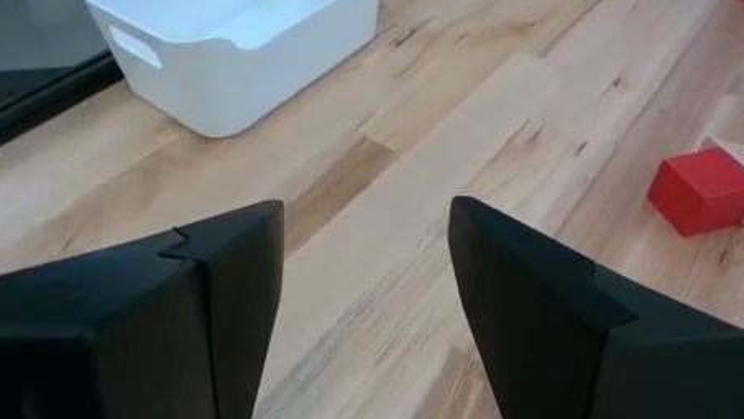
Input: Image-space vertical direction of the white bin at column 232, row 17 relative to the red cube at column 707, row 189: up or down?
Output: Up
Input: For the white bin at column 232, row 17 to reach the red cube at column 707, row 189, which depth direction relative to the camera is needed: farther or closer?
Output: Closer
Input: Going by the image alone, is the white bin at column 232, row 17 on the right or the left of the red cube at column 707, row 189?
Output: Left
